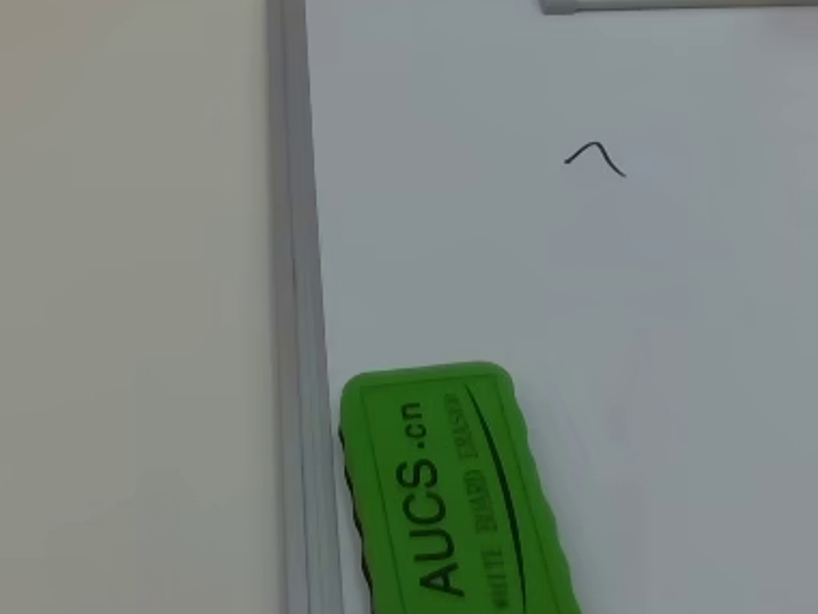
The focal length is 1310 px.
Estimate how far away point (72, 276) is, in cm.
46.5
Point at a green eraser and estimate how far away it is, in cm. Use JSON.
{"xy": [476, 612], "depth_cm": 36.2}
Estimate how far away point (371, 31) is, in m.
0.548
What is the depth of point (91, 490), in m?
0.414
